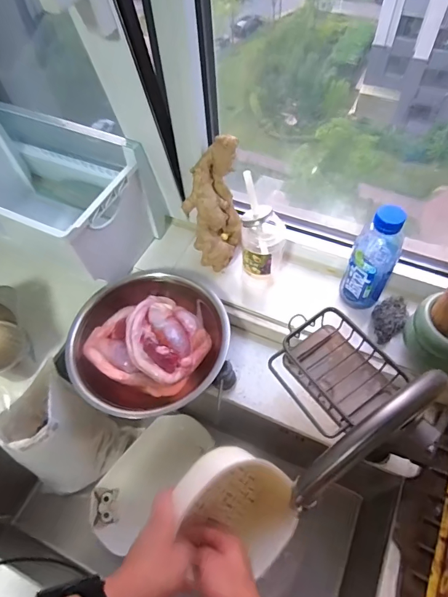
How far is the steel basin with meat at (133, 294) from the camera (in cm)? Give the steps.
Opposite edges: (64, 343), (229, 343)
Actual size ≈ 28.3 cm
Apparent size = 229 - 64 = 165 px
Focal length ≈ 390 px
Distance = focal length · actual size / apparent size = 390 · 28.3 / 165 = 66.9 cm
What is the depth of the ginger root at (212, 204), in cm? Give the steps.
Opposite edges: (215, 137), (220, 271)
Actual size ≈ 23.9 cm
Apparent size = √((220 - 215)² + (271 - 137)²) = 134 px
Distance = focal length · actual size / apparent size = 390 · 23.9 / 134 = 69.6 cm
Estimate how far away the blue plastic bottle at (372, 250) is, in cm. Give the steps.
Opposite edges: (393, 205), (355, 308)
Actual size ≈ 17.5 cm
Apparent size = √((393 - 355)² + (308 - 205)²) = 110 px
Distance = focal length · actual size / apparent size = 390 · 17.5 / 110 = 62.0 cm
